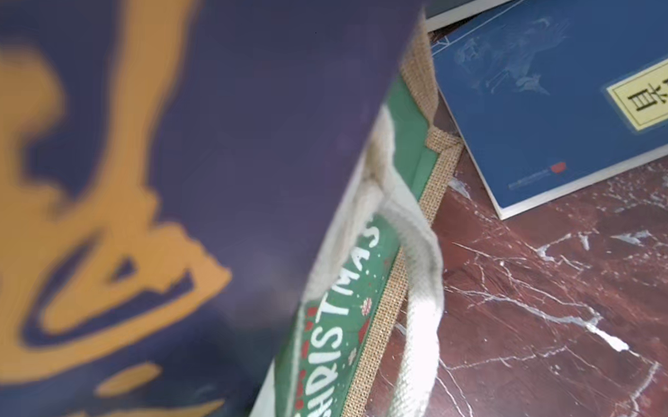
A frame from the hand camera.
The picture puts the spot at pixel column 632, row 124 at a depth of 24 cm.
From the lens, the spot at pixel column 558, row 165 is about 25 cm away.
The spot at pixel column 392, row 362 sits 28 cm from the camera.
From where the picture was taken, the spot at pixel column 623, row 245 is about 25 cm away.
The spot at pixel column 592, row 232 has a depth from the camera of 25 cm.
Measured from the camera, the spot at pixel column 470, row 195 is 28 cm away.
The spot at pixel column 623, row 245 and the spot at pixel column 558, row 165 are 6 cm apart.
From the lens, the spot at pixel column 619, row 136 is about 24 cm away.
